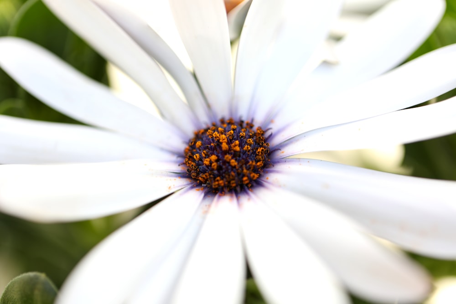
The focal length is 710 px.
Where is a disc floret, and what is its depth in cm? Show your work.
Position in the image: (227, 156)
Edge pixels: (187, 166), (268, 145)
Size in the image = sqrt((268 - 187)^2 + (166 - 145)^2) = 84 px
Physical size ≈ 1.2 cm
Depth = focal length * physical size / size in the image = 710 * 1.2 / 84 = 10.1 cm
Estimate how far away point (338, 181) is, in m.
0.089
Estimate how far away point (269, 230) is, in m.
0.086
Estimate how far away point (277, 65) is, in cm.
10.6
